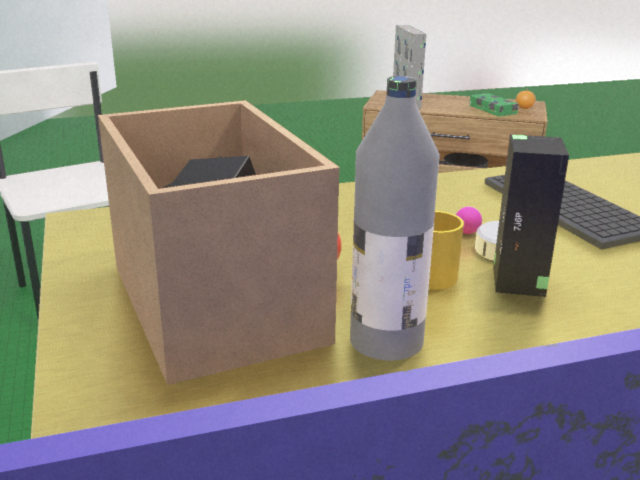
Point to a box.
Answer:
(529, 214)

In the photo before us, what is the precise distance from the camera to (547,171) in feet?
2.935

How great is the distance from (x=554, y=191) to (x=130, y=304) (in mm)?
555

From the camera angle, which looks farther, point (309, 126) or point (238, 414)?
point (309, 126)

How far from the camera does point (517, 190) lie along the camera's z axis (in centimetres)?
91.1

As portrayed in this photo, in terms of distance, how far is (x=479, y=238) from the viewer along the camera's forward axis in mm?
1065

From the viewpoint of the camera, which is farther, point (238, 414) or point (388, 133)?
point (388, 133)

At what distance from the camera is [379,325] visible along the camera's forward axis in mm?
812

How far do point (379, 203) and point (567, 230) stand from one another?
0.528 m

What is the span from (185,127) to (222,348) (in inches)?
13.22

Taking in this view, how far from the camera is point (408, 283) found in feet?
2.593

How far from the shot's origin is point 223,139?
100.9 cm

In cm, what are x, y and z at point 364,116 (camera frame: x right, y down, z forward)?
(17.1, -47.5, 280.0)

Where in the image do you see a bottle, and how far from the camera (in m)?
(393, 228), 0.760 m

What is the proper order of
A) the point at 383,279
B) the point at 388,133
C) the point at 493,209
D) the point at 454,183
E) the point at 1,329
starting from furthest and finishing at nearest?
the point at 1,329
the point at 454,183
the point at 493,209
the point at 383,279
the point at 388,133

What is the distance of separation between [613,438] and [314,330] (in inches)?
16.75

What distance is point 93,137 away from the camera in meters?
4.721

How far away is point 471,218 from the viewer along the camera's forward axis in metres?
1.120

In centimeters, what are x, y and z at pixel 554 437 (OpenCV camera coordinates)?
(14.2, 12.0, 44.1)
